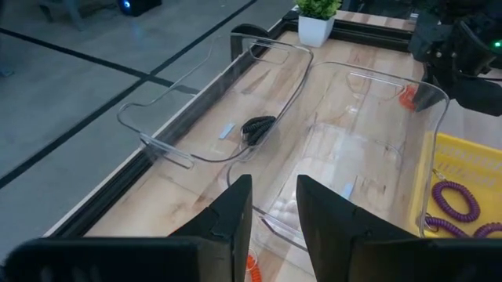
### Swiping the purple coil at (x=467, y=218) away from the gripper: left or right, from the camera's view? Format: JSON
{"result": "right"}

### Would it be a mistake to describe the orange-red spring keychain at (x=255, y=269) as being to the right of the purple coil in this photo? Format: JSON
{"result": "yes"}

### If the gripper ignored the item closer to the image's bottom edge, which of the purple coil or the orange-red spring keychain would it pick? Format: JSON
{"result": "the purple coil"}

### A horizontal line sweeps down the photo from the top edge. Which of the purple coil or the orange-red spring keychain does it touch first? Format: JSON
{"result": "the purple coil"}

